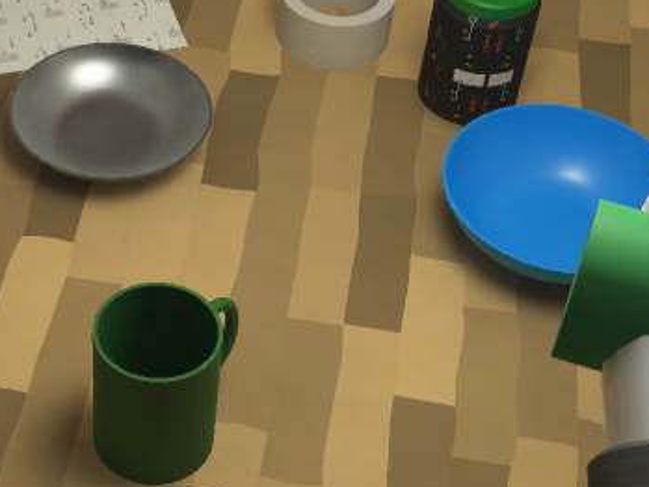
(1) What is the distance between the camera and the point at (374, 335)? A rough figure will do.
Solution: 1.2m
(2) What is the true 3D distance from the point at (60, 129) to the point at (158, 348)? A rough figure will do.
Solution: 0.3m
(3) Which one is more distant from the lens: the point at (60, 129) or the point at (158, 348)?
Solution: the point at (60, 129)
